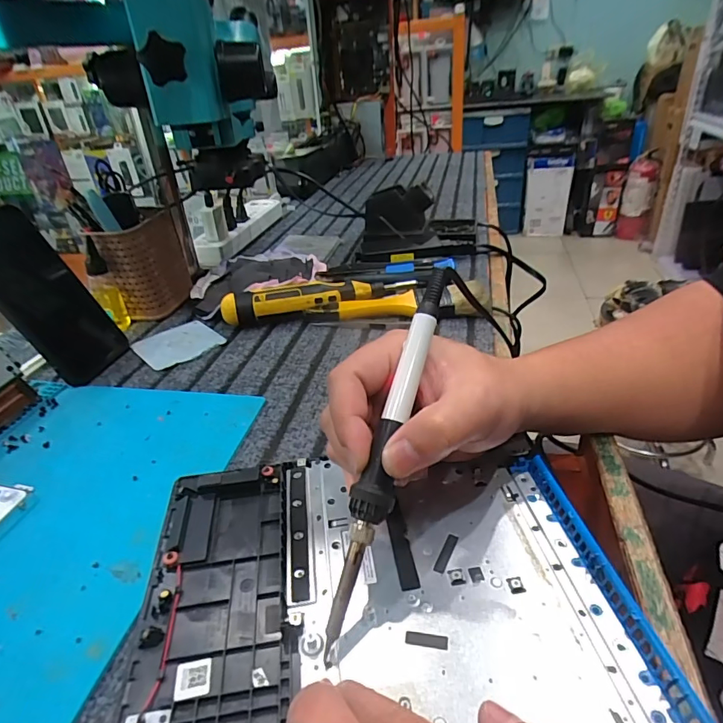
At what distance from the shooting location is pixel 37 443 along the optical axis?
1.209 ft

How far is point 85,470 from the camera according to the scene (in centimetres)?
33.8

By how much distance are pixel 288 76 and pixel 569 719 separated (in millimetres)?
2271

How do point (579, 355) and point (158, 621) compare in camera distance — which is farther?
point (579, 355)

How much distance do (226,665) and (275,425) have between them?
0.178m

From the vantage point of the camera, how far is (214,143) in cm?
51.2

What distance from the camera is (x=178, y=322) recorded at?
0.542 metres

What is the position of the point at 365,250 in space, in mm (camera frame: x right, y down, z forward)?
(5, -146, 616)

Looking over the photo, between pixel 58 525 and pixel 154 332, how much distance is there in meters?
0.269

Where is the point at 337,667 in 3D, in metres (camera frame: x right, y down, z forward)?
(-0.011, 0.140, 0.214)

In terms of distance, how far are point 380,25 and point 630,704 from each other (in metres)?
1.606

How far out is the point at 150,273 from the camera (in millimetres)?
529

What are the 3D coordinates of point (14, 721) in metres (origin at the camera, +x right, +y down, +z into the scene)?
(-0.154, 0.159, 0.207)

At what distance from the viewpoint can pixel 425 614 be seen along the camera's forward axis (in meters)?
0.230

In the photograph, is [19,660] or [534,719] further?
[19,660]

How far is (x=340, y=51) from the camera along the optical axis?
1428 mm

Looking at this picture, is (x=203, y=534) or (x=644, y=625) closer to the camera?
(x=644, y=625)

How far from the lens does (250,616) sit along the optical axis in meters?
0.237

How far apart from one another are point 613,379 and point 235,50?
1.488 feet

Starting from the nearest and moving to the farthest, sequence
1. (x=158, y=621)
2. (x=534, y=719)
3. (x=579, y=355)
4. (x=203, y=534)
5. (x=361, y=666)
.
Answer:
(x=534, y=719) < (x=361, y=666) < (x=158, y=621) < (x=203, y=534) < (x=579, y=355)

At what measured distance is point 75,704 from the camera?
212mm

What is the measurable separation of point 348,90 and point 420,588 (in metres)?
1.564

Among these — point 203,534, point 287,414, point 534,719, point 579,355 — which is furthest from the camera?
point 287,414
